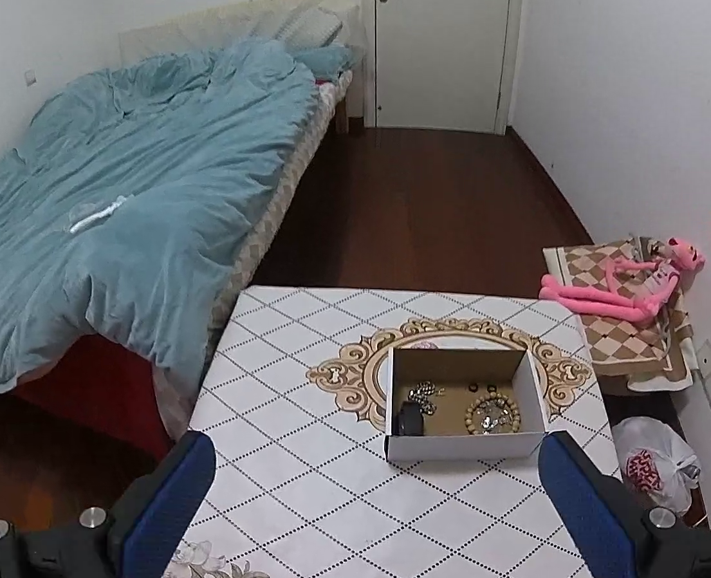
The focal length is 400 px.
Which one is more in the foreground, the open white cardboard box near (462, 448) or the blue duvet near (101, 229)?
the open white cardboard box
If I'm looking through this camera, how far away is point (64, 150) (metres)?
1.151 m
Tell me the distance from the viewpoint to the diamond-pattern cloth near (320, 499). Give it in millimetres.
401 mm
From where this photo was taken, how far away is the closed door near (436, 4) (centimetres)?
182.8 cm
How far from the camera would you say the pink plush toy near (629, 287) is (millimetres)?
938 mm
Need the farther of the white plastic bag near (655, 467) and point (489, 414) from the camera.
the white plastic bag near (655, 467)
